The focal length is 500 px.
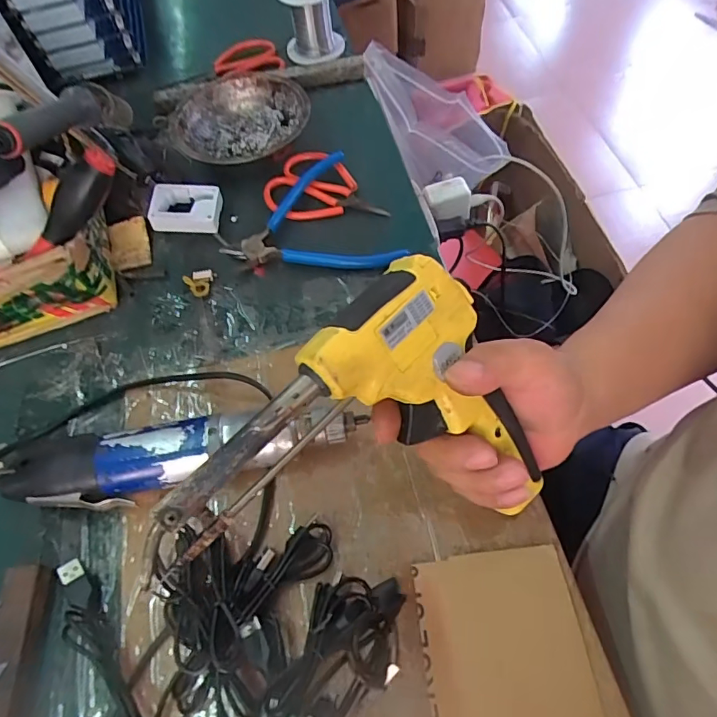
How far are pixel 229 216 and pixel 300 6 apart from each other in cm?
24.8

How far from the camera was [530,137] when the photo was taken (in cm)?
92.1

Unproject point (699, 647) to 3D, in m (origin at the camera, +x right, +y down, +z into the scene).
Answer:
(0.169, 0.143, 0.246)

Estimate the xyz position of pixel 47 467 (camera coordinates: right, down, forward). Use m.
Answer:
(-0.190, 0.067, 0.303)

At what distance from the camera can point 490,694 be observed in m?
0.261

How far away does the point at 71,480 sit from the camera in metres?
0.300

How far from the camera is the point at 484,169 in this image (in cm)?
57.0

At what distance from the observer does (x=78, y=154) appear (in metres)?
0.410

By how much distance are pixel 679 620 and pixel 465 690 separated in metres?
0.117

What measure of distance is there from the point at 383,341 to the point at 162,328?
23.5cm

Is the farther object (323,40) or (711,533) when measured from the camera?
(323,40)

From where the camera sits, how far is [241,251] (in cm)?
41.6

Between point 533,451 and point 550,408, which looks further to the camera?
point 533,451

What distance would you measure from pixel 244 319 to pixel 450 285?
20.1cm

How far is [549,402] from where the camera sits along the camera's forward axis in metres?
0.261

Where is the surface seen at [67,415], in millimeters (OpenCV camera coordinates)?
(-213, 41, 363)

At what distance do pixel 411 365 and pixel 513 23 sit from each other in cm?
208.5

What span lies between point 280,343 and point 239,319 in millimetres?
43

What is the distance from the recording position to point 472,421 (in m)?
0.257

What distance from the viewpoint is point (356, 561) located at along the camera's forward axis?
298 mm

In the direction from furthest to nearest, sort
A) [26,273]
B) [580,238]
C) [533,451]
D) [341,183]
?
[580,238] → [341,183] → [26,273] → [533,451]

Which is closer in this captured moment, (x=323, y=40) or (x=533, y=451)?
(x=533, y=451)

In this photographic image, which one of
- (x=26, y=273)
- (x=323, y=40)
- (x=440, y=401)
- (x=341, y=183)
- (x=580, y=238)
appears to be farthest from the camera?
(x=580, y=238)
